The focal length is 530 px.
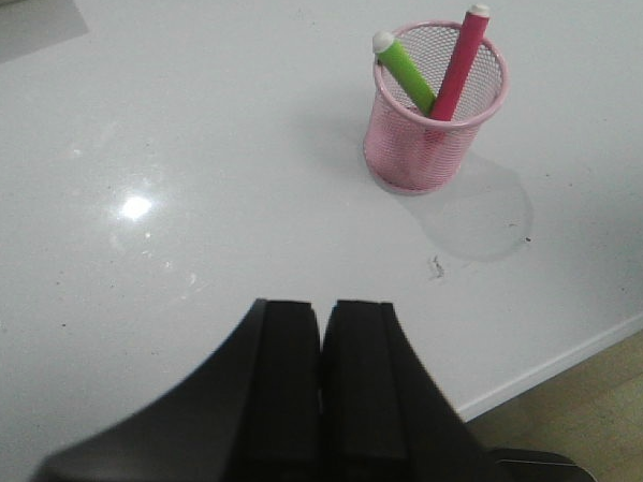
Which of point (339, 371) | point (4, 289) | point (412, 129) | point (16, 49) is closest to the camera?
point (339, 371)

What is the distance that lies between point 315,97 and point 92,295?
237 millimetres

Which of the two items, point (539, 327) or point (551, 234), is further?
point (551, 234)

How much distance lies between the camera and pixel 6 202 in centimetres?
40.3

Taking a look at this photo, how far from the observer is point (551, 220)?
0.417 metres

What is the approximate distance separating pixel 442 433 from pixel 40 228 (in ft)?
1.293

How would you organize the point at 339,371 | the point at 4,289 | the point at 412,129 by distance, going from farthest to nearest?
the point at 4,289 > the point at 412,129 > the point at 339,371

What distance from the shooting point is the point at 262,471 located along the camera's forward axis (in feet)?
0.233

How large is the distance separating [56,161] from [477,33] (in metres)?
0.327

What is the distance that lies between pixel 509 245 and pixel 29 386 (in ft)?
1.155

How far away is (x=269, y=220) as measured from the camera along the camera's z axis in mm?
408

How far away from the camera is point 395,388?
0.084 meters

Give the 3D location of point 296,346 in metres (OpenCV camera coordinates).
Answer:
(-0.004, 0.019, 0.096)

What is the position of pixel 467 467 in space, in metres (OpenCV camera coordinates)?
(0.018, 0.028, 0.068)

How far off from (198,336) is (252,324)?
0.285 metres

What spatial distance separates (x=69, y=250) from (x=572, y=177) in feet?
1.297

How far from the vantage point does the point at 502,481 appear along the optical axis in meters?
0.066

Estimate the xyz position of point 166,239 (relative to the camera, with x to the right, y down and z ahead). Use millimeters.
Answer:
(-116, -1, 397)

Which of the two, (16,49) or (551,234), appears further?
(16,49)

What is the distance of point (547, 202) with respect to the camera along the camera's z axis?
1.389 feet

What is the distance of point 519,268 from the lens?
0.401 meters

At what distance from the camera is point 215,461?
0.203 ft
